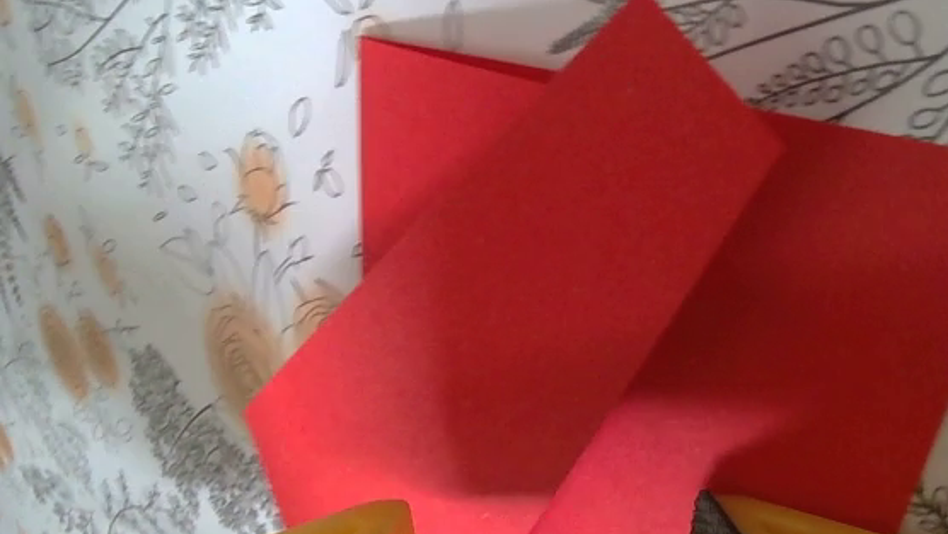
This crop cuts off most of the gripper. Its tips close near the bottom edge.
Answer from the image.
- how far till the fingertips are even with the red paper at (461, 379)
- Something like 1.1 cm.
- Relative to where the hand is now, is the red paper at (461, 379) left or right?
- Left, that's it.
